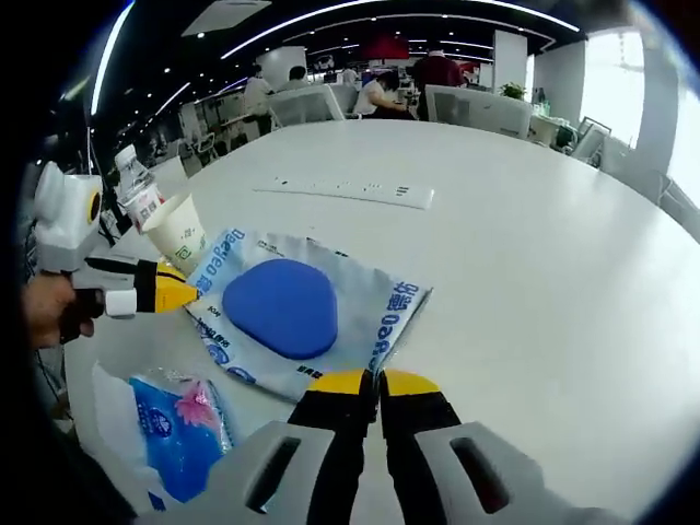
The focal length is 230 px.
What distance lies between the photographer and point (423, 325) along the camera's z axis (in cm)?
17.3

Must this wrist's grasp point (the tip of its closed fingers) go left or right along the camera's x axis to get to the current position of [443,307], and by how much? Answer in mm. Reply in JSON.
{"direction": "right", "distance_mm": 50}

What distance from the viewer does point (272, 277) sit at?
7.66 inches

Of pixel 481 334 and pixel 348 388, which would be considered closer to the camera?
pixel 348 388

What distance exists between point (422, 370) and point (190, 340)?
212 mm

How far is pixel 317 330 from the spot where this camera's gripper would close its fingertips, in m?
0.06

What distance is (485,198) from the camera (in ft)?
0.99

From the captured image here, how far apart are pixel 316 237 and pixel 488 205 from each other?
237 millimetres

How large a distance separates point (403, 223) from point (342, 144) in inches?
15.13

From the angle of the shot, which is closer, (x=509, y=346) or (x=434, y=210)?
(x=509, y=346)

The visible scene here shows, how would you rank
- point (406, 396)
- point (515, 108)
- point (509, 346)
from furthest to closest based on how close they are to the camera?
point (515, 108) > point (509, 346) > point (406, 396)

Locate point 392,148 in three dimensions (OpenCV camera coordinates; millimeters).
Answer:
(54, -275, 482)

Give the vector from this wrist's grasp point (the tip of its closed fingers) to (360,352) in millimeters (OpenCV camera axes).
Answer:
(-17, 3, 25)

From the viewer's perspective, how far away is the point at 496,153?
0.46 m

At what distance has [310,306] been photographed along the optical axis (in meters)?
0.17

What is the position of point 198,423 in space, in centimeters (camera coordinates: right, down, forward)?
(-10.6, 9.7, 8.9)

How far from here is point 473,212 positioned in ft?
0.91

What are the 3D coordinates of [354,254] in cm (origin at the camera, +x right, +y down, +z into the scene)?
(-1.4, -1.4, 23.4)

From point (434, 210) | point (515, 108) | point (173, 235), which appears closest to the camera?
point (173, 235)

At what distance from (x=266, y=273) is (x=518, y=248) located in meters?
0.27

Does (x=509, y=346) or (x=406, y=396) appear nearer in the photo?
(x=406, y=396)

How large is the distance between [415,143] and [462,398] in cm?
54.3

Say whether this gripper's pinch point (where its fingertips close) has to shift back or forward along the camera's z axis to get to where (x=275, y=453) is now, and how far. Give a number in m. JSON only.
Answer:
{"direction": "back", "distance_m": 0.081}

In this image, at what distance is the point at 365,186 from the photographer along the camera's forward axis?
0.34 m

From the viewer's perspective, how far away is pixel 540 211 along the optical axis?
0.28m

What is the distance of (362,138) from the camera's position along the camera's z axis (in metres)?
0.56

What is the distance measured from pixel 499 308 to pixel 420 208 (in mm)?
165
